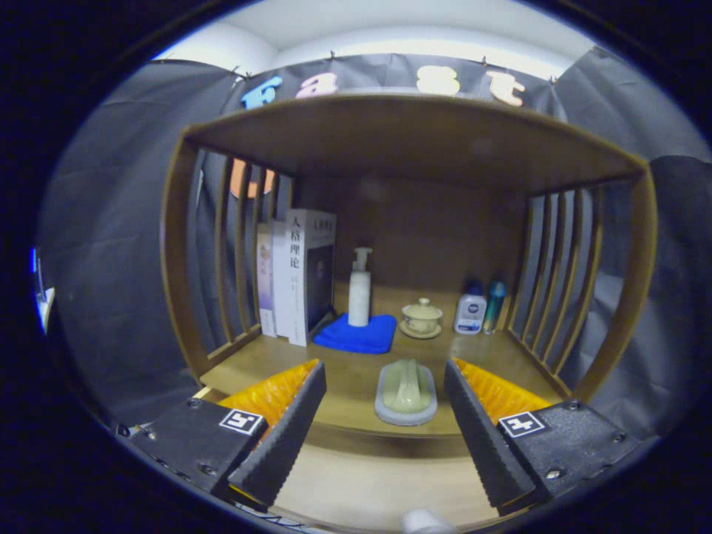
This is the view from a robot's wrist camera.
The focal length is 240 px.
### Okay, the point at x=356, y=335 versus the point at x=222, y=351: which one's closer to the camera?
point at x=222, y=351

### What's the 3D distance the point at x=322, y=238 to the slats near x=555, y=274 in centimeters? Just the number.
42.9

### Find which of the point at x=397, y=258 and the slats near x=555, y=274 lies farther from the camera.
point at x=397, y=258

